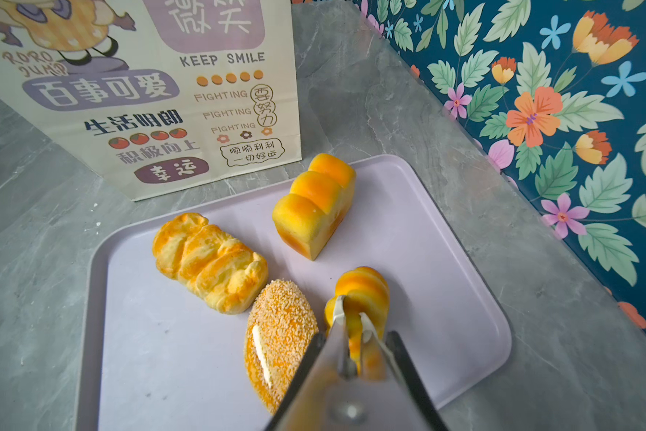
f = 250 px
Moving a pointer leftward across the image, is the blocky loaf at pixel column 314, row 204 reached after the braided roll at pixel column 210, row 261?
no
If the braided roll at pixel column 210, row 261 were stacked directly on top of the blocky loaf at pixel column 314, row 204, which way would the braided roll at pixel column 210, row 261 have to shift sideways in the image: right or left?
right
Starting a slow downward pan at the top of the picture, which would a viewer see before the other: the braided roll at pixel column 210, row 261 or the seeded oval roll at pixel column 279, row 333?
the braided roll
